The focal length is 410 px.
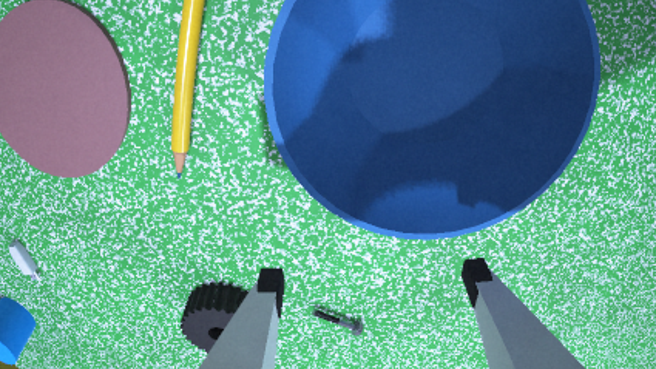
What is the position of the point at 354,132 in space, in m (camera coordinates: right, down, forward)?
(0.011, -0.022, 0.168)

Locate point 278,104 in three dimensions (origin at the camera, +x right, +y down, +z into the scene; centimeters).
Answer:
(-1.7, -2.7, 13.6)

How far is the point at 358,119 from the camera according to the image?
0.168 metres

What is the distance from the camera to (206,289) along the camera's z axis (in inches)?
8.81

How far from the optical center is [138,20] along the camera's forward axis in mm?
150

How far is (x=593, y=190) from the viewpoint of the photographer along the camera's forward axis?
0.193 m

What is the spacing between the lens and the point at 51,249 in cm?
21.6

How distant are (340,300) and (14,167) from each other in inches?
8.18

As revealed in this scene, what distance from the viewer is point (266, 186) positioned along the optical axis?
192 millimetres

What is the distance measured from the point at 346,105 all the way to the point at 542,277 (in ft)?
0.550

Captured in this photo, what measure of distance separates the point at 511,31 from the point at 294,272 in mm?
163

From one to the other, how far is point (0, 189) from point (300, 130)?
0.196 meters

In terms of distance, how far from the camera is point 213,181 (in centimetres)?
19.0

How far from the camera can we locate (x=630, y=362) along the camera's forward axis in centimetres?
29.8

